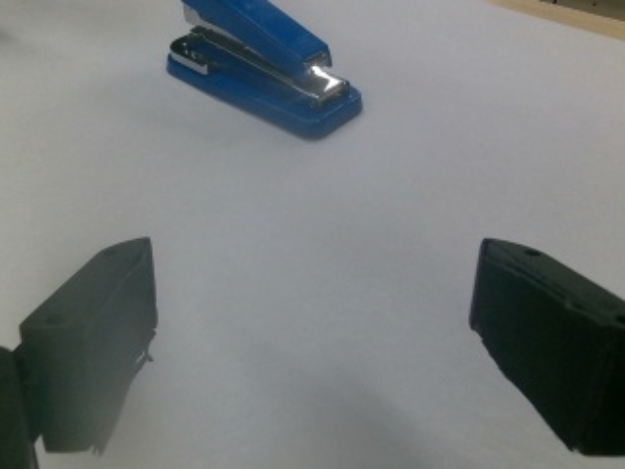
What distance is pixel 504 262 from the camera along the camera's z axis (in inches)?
3.53

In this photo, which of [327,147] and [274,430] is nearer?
[274,430]

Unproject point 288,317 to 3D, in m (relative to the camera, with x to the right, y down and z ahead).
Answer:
(-0.009, 0.030, 0.156)

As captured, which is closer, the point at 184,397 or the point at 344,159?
the point at 184,397

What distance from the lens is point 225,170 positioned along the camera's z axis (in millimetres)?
211

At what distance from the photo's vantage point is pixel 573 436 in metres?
0.074

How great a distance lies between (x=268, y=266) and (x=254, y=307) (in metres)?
0.020

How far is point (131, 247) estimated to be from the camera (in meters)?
0.087

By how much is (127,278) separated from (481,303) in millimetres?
74

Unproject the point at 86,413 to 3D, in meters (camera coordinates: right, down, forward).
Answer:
(-0.036, 0.028, 0.064)

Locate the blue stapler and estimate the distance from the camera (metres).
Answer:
(262,63), 0.241 metres

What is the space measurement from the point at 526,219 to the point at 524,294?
4.96 inches

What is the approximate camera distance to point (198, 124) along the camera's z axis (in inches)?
9.33

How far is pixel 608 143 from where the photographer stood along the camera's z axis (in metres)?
0.238

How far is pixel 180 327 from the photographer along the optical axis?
0.151 meters

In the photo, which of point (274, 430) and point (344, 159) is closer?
point (274, 430)

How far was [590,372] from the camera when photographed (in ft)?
0.232

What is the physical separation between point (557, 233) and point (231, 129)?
16.7cm
